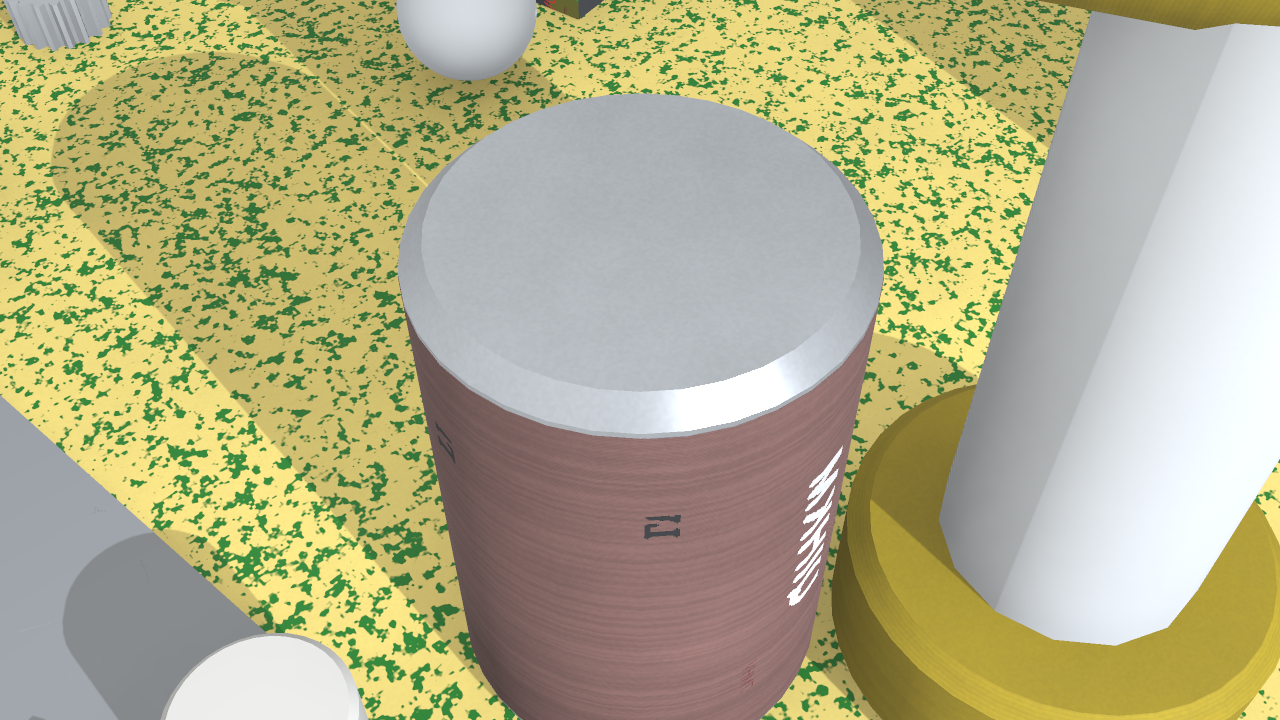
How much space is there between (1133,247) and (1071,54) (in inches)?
10.58

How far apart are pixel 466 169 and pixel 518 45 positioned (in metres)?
0.20

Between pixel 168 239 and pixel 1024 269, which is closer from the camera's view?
pixel 1024 269

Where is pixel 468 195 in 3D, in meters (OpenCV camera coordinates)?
(-0.026, -0.025, 0.194)

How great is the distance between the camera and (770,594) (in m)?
0.21

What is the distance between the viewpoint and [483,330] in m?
0.17

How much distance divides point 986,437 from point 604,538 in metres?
0.07

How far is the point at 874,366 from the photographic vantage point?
1.041ft

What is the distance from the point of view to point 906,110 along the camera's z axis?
1.272 feet

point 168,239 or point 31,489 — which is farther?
point 168,239

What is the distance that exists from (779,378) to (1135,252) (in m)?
0.05

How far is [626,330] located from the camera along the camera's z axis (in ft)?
0.57

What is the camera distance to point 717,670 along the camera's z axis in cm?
22.1

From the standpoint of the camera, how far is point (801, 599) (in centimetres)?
22.5

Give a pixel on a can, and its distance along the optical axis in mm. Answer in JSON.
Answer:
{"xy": [640, 398], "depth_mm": 167}

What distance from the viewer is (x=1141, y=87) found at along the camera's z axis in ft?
0.50

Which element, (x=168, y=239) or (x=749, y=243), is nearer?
(x=749, y=243)

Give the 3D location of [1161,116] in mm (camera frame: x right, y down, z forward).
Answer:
(63, -29, 152)
